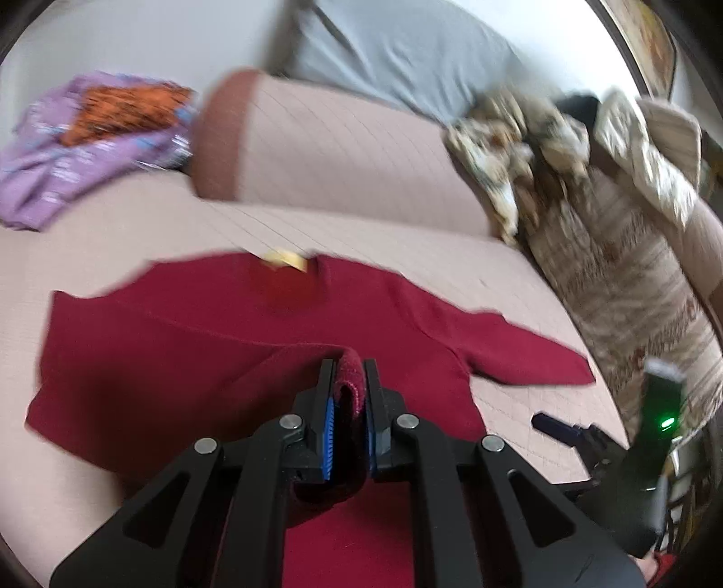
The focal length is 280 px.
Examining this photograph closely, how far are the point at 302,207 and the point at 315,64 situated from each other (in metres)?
0.311

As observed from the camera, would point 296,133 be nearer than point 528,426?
No

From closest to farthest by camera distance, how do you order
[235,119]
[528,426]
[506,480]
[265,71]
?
[506,480]
[528,426]
[235,119]
[265,71]

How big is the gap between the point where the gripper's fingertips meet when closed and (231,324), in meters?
0.161

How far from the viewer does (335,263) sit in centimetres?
34.8

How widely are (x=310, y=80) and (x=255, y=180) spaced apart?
0.255m

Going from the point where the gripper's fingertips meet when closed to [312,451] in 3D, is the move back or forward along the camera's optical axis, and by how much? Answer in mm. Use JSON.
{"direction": "back", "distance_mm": 61}

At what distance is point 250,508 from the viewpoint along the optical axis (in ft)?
0.148

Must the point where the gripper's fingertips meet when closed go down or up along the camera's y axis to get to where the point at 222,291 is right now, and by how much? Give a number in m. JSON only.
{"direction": "up", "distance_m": 0.040}

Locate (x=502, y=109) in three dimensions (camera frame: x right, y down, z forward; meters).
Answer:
(0.386, -0.468, 0.502)

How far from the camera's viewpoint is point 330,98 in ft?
1.385

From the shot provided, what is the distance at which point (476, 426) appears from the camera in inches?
9.96

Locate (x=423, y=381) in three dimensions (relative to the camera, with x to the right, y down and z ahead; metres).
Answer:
(0.075, 0.084, 0.261)

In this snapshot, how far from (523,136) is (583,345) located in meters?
0.541

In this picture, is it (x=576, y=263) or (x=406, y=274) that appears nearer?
(x=406, y=274)

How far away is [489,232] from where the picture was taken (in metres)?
0.647

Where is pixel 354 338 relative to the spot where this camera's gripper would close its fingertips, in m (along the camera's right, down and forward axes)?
(0.007, 0.009, 0.156)

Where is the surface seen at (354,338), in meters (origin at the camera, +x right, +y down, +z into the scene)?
(0.007, 0.044, 0.286)

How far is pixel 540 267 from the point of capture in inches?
26.38

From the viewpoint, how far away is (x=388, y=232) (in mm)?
495

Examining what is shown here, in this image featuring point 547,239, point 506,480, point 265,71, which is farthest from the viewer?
point 547,239

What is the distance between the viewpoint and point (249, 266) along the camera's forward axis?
30.5cm

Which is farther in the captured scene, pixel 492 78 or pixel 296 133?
pixel 492 78

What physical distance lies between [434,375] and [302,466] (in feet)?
0.759

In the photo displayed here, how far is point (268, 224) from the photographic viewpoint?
0.397 metres

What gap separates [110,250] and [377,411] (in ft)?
1.197

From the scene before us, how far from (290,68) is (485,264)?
1.929ft
